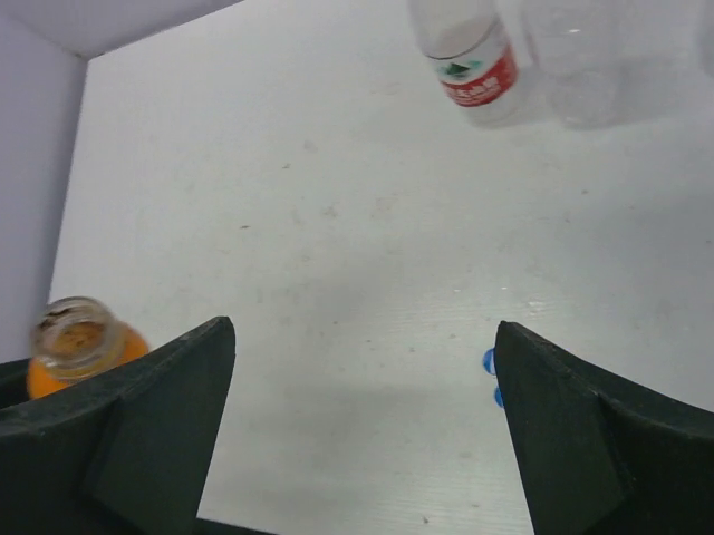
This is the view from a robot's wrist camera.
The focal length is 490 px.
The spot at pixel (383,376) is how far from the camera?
48.9 centimetres
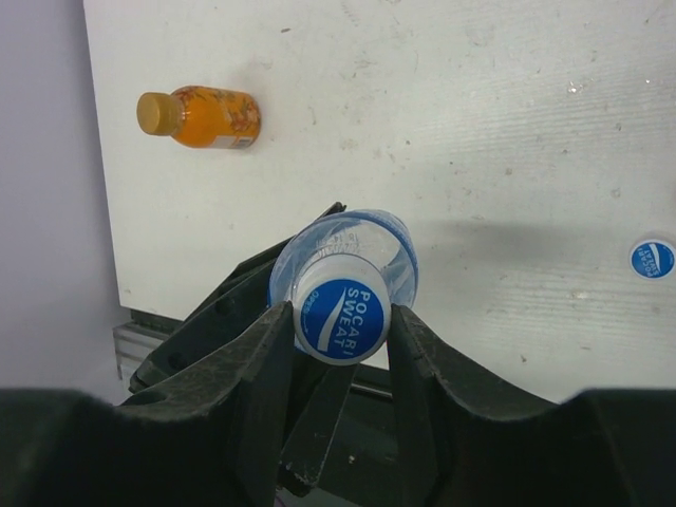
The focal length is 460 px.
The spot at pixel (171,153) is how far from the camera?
61.7 centimetres
